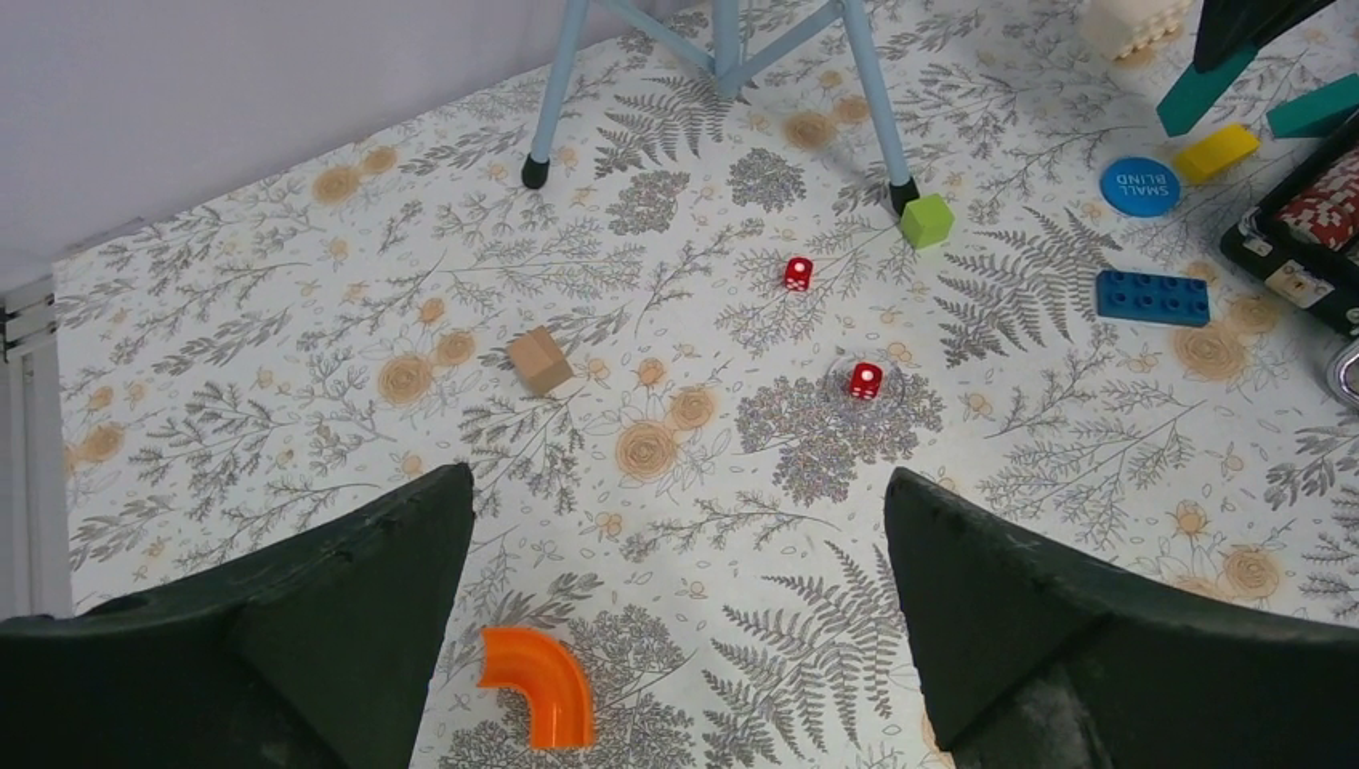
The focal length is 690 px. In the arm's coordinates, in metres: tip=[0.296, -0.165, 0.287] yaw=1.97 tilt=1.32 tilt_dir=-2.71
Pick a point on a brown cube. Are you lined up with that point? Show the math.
Brown cube: pixel (536, 353)
Where the gripper would land if it went straight down: (721, 631)
Gap right in the image ≈ -0.117 m
Gap up in the image ≈ 0.169 m
Image right, in the arm's axes = (cos(yaw), sin(yaw)) = (cos(1.97), sin(1.97)) = (-0.389, 0.921)
Image up, in the arm's axes = (-sin(yaw), cos(yaw)) = (-0.921, -0.389)
Move = gap right * image right + gap up * image up = -0.117 * (-0.389, 0.921) + 0.169 * (-0.921, -0.389) = (-0.110, -0.173) m
Goal = tip + move = (0.296, -0.165) + (-0.110, -0.173) = (0.186, -0.338) m
Distance to move = sqrt((-0.110)^2 + (-0.173)^2) = 0.205 m
Lined up (within 0.02 m)? 0.205 >= 0.02, so no
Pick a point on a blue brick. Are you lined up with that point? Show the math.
Blue brick: pixel (1145, 297)
Where the gripper would land if it went straight down: (721, 631)
Gap right in the image ≈ 0.280 m
Gap up in the image ≈ 0.203 m
Image right, in the arm's axes = (cos(yaw), sin(yaw)) = (cos(1.97), sin(1.97)) = (-0.389, 0.921)
Image up, in the arm's axes = (-sin(yaw), cos(yaw)) = (-0.921, -0.389)
Move = gap right * image right + gap up * image up = 0.280 * (-0.389, 0.921) + 0.203 * (-0.921, -0.389) = (-0.296, 0.179) m
Goal = tip + move = (0.296, -0.165) + (-0.296, 0.179) = (0.000, 0.014) m
Distance to move = sqrt((-0.296)^2 + 0.179^2) = 0.346 m
Lined up (within 0.02 m)? 0.346 >= 0.02, so no
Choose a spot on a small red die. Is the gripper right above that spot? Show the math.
Small red die: pixel (800, 265)
Where the gripper would land if it went straight down: (721, 631)
Gap right in the image ≈ 0.059 m
Gap up in the image ≈ 0.236 m
Image right, in the arm's axes = (cos(yaw), sin(yaw)) = (cos(1.97), sin(1.97)) = (-0.389, 0.921)
Image up, in the arm's axes = (-sin(yaw), cos(yaw)) = (-0.921, -0.389)
Move = gap right * image right + gap up * image up = 0.059 * (-0.389, 0.921) + 0.236 * (-0.921, -0.389) = (-0.240, -0.037) m
Goal = tip + move = (0.296, -0.165) + (-0.240, -0.037) = (0.056, -0.202) m
Distance to move = sqrt((-0.240)^2 + (-0.037)^2) = 0.243 m
Lined up (within 0.02 m)? 0.243 >= 0.02, so no
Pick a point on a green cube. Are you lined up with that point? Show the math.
Green cube: pixel (927, 220)
Where the gripper would land if it went straight down: (721, 631)
Gap right in the image ≈ 0.146 m
Gap up in the image ≈ 0.261 m
Image right, in the arm's axes = (cos(yaw), sin(yaw)) = (cos(1.97), sin(1.97)) = (-0.389, 0.921)
Image up, in the arm's axes = (-sin(yaw), cos(yaw)) = (-0.921, -0.389)
Move = gap right * image right + gap up * image up = 0.146 * (-0.389, 0.921) + 0.261 * (-0.921, -0.389) = (-0.297, 0.033) m
Goal = tip + move = (0.296, -0.165) + (-0.297, 0.033) = (-0.001, -0.132) m
Distance to move = sqrt((-0.297)^2 + 0.033^2) = 0.299 m
Lined up (within 0.02 m)? 0.299 >= 0.02, so no
